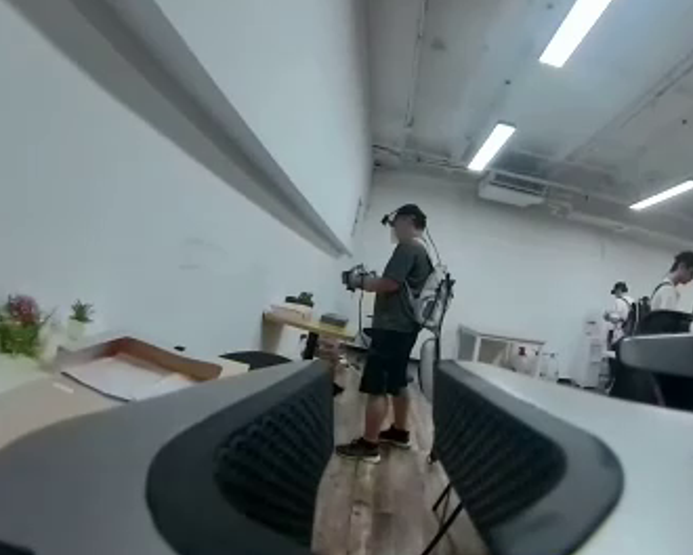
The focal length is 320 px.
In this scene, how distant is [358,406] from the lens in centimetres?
278.2

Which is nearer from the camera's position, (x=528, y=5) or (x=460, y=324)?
(x=528, y=5)

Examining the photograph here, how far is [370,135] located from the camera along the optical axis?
3895 millimetres

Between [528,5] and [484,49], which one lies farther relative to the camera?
[484,49]

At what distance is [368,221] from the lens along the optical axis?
4.960 m

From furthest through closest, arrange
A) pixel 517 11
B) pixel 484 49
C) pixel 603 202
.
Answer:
pixel 603 202 > pixel 484 49 > pixel 517 11

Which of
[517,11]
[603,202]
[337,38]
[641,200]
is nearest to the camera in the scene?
[337,38]

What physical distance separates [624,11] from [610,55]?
1.766 ft

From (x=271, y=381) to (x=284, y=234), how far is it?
6.911 ft

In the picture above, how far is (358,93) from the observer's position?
251.5 cm

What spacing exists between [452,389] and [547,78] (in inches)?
141.21

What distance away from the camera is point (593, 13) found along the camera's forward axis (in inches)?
45.11

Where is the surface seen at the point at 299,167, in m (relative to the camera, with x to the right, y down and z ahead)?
(-0.263, -0.580, 1.622)

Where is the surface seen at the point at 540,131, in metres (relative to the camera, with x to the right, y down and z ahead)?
(2.479, -1.802, 3.287)

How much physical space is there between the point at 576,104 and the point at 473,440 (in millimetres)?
3980

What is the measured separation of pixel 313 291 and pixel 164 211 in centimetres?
253.6

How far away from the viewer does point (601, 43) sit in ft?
5.577

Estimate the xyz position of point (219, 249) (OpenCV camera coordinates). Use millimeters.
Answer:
(-557, -111, 1364)

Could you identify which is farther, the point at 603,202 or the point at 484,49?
the point at 603,202

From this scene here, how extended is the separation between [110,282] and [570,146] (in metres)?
4.869

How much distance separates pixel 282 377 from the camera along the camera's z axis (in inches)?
4.28

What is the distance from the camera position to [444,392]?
109mm

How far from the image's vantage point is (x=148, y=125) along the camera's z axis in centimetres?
75.5
